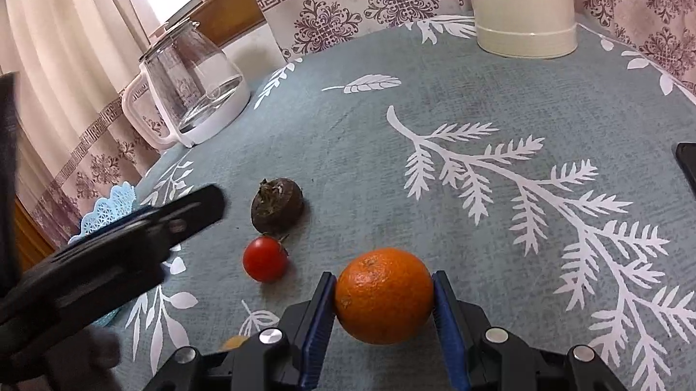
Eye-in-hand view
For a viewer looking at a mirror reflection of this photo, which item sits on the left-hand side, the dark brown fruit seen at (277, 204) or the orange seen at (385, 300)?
The orange.
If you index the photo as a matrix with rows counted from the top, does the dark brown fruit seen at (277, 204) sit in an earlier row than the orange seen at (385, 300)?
Yes.
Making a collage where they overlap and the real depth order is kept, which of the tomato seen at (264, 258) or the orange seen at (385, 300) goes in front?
The orange.
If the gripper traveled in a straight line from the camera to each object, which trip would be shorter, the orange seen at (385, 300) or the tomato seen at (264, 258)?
The orange.
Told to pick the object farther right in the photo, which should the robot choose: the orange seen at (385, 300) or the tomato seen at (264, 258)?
The orange.
